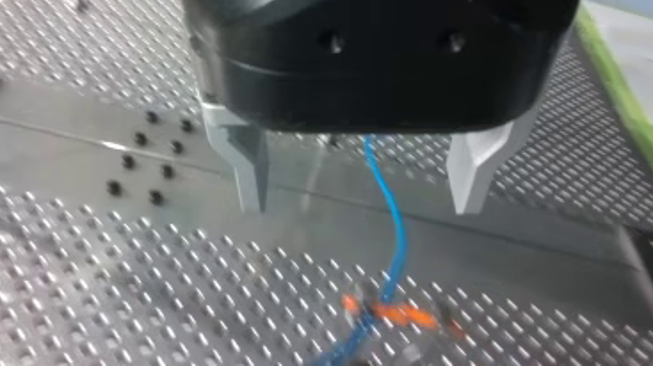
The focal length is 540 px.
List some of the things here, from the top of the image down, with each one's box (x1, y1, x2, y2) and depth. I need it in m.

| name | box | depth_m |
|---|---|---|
| black screw | [107, 179, 123, 197] | 0.400 |
| black screw | [149, 190, 164, 206] | 0.403 |
| orange clip | [342, 295, 464, 339] | 0.386 |

